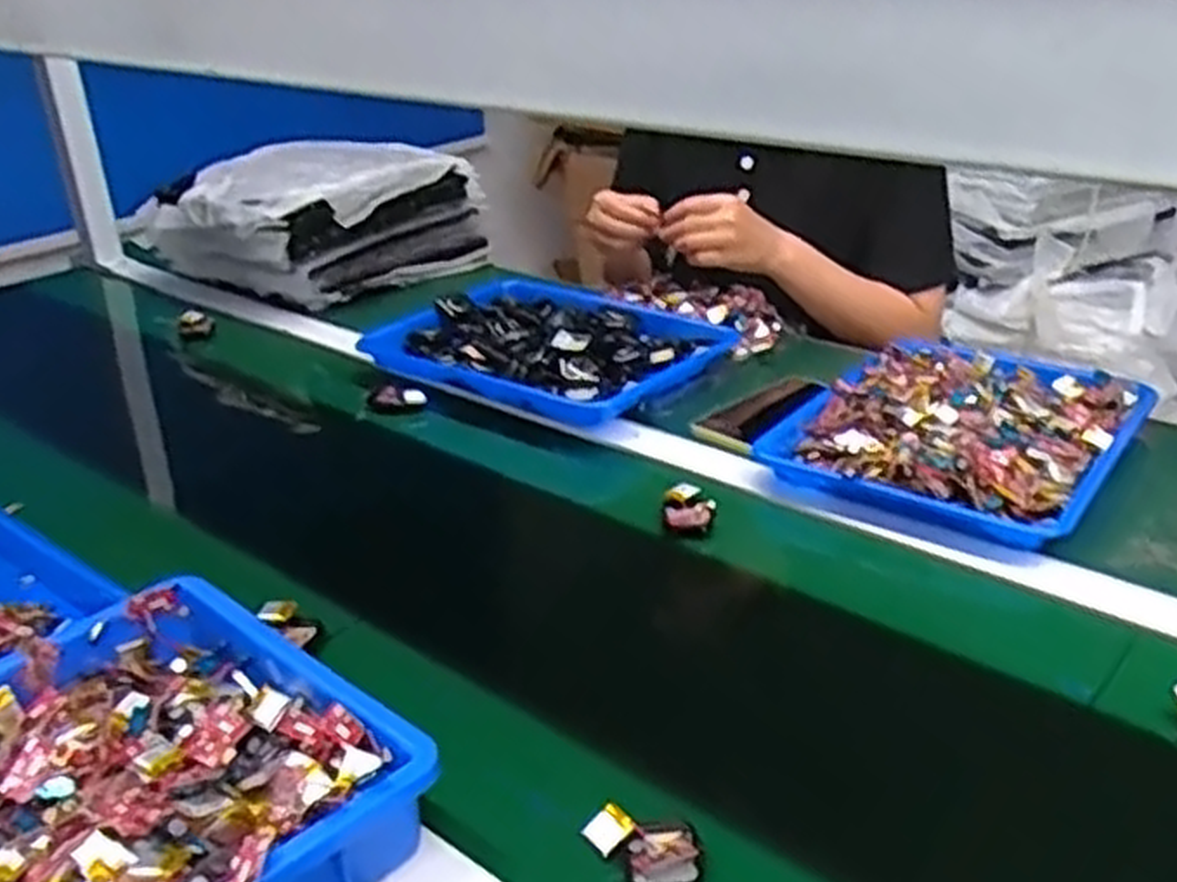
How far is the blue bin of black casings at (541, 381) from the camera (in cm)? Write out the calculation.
Endpoints: (358, 347), (737, 338)
Actual size ≈ 37.2 cm
Size in the image = √((737 - 358)² + (347 - 338)²) = 379 px
Focal length ≈ 1080 px
Distance = focal length · actual size / size in the image = 1080 · 37.2 / 379 = 106.0 cm
